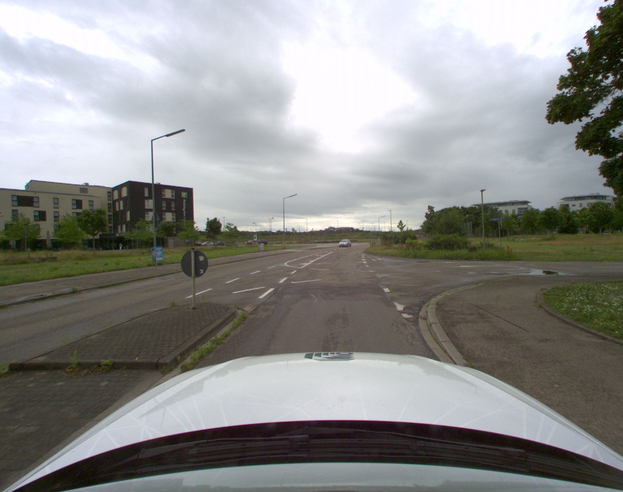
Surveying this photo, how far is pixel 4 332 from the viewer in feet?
19.2

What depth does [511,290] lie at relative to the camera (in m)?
8.05

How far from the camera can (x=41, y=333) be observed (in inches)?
221

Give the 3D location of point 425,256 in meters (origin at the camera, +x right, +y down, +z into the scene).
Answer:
(9.68, 0.87, 24.70)

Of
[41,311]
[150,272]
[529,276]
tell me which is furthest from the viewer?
[150,272]

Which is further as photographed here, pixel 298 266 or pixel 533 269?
pixel 298 266

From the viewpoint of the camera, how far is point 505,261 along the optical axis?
18.9 m

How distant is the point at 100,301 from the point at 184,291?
2.17 m

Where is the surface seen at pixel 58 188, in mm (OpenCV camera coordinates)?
(-59352, -13388, 73144)

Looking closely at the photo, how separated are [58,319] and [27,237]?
81862 millimetres

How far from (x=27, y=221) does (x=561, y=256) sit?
91.4 meters

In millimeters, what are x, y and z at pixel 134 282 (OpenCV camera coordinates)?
(-7409, 1502, 12978)

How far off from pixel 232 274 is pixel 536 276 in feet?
42.0

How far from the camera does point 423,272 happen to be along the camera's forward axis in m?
13.5

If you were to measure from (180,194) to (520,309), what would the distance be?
86276mm

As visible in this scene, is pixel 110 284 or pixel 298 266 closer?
pixel 110 284

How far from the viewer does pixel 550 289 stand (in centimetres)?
743

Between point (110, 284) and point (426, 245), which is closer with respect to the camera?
point (110, 284)

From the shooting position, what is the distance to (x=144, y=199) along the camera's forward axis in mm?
75277

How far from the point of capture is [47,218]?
69482 millimetres

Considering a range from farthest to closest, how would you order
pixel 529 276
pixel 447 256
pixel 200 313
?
pixel 447 256
pixel 529 276
pixel 200 313

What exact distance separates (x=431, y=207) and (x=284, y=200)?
23003 mm

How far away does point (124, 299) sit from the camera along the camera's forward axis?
8.94 m
